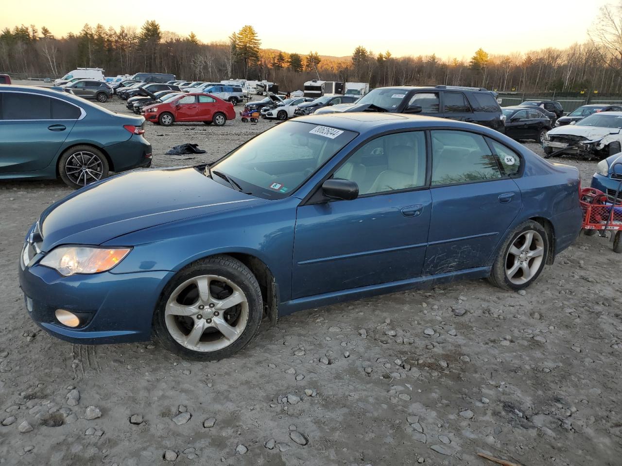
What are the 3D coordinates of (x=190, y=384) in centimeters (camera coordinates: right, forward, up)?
(-75, 273, -95)

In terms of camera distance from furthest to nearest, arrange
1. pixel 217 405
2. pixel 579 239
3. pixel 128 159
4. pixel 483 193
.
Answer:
pixel 128 159 > pixel 579 239 > pixel 483 193 > pixel 217 405

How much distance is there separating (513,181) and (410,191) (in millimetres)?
1182

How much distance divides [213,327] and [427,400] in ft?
4.74

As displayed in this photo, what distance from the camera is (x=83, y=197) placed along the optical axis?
3365mm

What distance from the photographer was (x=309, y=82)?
4969 centimetres

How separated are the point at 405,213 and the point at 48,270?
2470 millimetres

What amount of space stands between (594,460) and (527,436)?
32 cm

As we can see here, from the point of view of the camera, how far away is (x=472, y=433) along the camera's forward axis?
2.46m

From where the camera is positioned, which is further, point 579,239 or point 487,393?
point 579,239

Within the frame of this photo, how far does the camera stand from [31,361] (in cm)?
284

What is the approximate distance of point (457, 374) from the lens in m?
2.99

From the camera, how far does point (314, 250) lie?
3109mm

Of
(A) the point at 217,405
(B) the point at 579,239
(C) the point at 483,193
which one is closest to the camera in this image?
(A) the point at 217,405

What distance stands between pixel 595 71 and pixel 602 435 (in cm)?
9128

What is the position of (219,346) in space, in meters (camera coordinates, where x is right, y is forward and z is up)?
(-0.61, 2.95, -0.77)

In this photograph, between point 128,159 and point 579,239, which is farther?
point 128,159

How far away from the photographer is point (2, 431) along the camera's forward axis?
227cm

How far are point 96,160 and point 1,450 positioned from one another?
19.0ft

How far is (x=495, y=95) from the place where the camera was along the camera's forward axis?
12602mm

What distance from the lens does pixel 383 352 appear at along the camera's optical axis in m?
3.21

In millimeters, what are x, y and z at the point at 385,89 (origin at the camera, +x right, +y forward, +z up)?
(1978, 11633, 3808)
